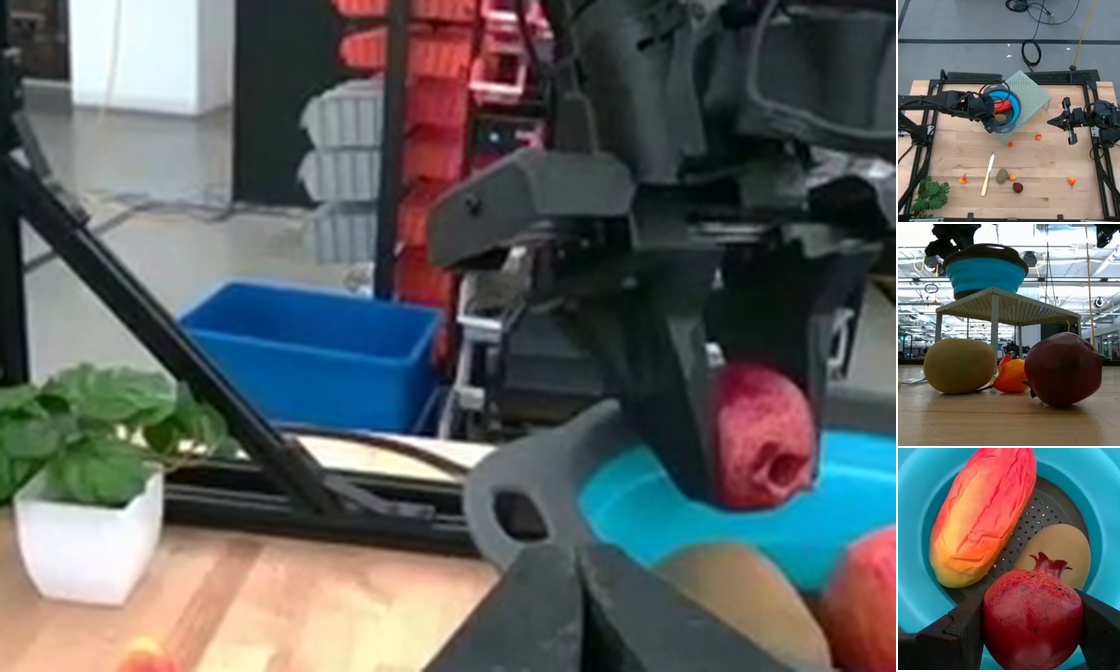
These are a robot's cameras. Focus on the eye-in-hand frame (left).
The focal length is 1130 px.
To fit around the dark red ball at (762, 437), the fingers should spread 3.1 cm.
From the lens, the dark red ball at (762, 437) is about 33.4 cm away.
